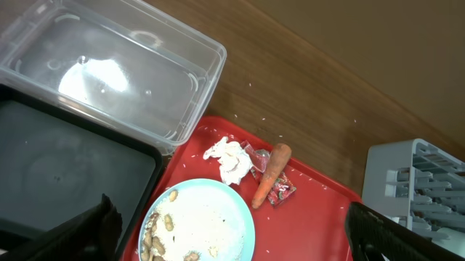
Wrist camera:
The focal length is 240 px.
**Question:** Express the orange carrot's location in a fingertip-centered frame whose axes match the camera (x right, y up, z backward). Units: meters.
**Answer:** (0.089, -0.004, -0.335)

